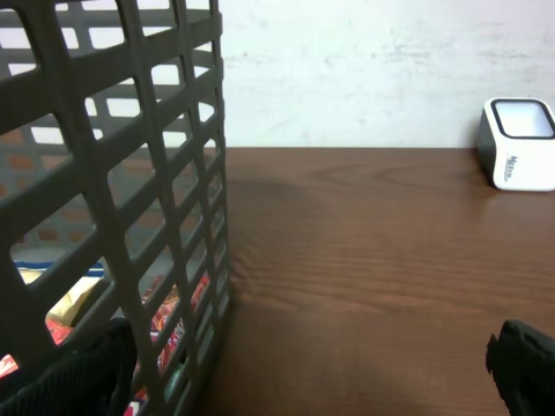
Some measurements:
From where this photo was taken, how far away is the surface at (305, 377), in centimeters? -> Maybe 26.4cm.
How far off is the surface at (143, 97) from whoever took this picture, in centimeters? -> Close to 14.2cm.
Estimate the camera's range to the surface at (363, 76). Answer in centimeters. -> I'd estimate 54.4cm.
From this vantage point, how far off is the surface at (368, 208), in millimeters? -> About 443mm from the camera.
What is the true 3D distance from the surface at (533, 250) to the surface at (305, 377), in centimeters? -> Straight line: 26.4cm.
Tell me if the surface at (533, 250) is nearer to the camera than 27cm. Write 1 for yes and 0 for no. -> 0
